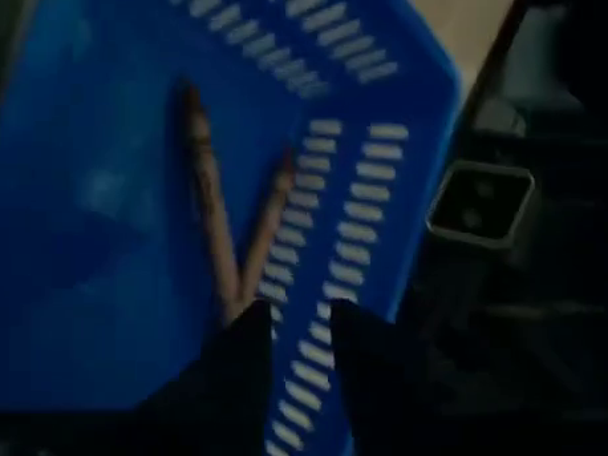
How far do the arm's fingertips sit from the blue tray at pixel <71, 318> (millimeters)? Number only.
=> 69
